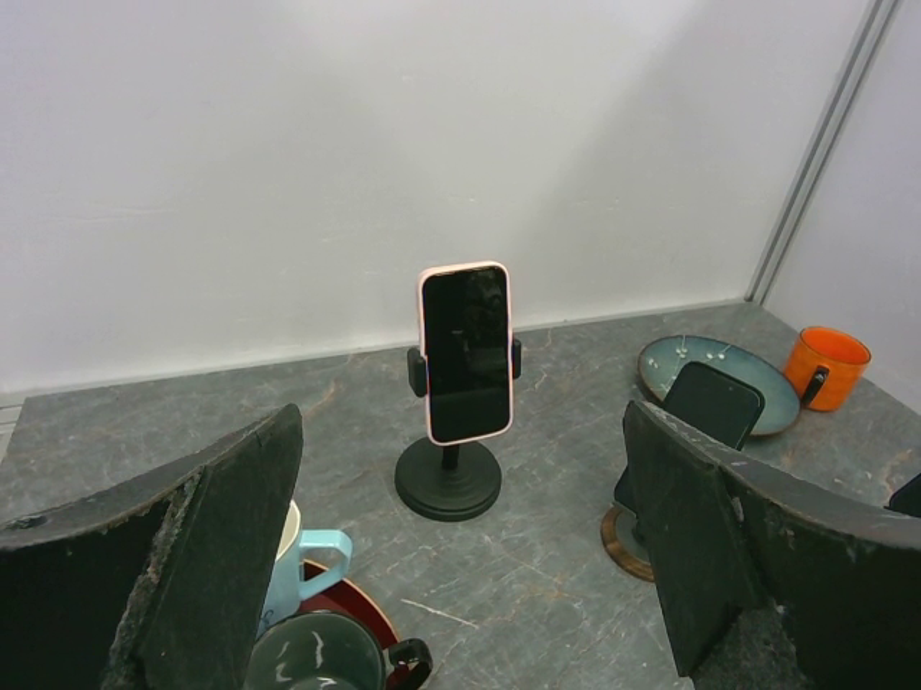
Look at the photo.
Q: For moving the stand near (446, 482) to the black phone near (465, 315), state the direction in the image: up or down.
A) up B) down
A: A
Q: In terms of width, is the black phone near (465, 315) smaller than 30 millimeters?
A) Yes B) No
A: B
